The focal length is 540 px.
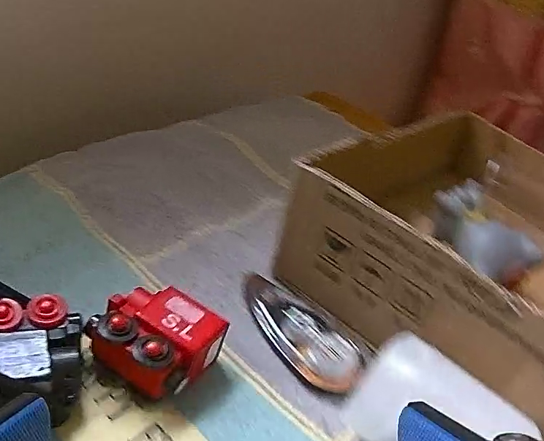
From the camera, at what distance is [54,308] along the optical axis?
234 millimetres

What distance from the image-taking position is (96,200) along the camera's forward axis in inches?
13.69

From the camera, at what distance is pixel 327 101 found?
22.80 inches

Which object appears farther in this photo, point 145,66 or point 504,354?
point 145,66

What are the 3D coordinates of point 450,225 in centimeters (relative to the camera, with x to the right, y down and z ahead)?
(11.0, 0.1, 32.8)

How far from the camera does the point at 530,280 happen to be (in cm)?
36.8

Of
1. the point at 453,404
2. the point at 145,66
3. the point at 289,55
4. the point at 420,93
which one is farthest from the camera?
the point at 420,93

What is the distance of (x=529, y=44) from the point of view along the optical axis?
2.365 ft

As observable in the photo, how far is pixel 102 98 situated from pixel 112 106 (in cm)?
1.5

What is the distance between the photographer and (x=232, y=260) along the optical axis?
0.33m

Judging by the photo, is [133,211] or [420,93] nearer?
[133,211]

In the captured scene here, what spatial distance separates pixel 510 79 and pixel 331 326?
644 mm

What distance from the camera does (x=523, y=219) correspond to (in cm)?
44.3

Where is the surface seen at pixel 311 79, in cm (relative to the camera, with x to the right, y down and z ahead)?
(5.3, -18.2, 69.2)

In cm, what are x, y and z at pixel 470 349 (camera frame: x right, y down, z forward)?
(9.6, 6.0, 24.6)

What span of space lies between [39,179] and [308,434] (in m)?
0.25

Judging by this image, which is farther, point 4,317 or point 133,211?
point 133,211

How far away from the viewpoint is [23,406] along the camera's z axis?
107 mm

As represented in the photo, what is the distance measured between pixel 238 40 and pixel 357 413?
1.458ft

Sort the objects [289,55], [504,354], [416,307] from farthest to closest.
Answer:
[289,55]
[416,307]
[504,354]

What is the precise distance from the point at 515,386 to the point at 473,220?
117 millimetres

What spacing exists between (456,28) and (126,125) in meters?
0.56

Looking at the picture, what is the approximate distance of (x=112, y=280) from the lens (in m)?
0.29
